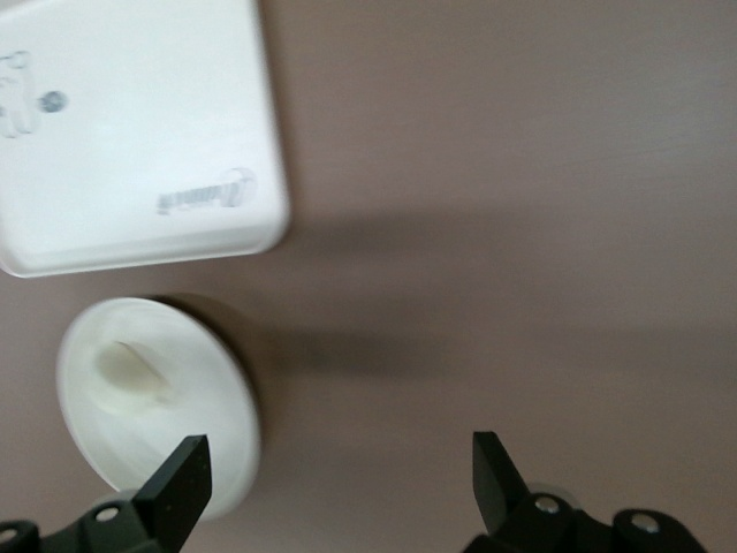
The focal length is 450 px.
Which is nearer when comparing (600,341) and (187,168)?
(600,341)

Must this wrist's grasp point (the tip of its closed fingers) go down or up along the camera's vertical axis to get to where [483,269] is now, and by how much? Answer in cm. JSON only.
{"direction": "up", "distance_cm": 6.6}

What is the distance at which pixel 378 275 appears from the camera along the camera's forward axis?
12.15 inches

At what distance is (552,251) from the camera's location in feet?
0.888

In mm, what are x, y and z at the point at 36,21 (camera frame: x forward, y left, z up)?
(342, 259, 199)

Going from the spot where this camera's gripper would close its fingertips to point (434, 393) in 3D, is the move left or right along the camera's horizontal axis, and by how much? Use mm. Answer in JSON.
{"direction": "right", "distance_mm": 55}

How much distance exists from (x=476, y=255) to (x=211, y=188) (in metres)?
0.198

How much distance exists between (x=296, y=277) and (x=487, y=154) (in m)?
0.157

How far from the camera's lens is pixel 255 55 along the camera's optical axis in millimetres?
297

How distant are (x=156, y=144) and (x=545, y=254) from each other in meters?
0.291

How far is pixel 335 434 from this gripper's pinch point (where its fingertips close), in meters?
0.194

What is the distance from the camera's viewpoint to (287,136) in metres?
0.307

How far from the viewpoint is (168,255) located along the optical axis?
0.354 m

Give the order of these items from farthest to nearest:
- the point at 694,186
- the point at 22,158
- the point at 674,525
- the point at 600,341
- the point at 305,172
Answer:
1. the point at 22,158
2. the point at 305,172
3. the point at 600,341
4. the point at 694,186
5. the point at 674,525

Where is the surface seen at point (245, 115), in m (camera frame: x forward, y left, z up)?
(0.309, 0.087, 0.113)

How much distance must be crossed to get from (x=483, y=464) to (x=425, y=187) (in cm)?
19.0

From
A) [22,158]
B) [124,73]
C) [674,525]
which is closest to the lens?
[674,525]

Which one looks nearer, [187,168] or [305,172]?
[305,172]

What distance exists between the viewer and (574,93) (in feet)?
0.819

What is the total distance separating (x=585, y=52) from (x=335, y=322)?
22.8 centimetres

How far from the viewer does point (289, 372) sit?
0.348 meters

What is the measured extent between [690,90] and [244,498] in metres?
0.434

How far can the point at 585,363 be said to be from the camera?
27.8 cm

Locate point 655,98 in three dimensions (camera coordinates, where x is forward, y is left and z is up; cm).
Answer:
(23.8, -15.4, 9.7)

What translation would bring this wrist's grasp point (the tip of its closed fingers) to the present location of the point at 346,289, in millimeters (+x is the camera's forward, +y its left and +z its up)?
(154, 7, 52)

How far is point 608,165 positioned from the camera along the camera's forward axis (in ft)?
0.826

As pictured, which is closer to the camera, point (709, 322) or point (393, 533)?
point (709, 322)
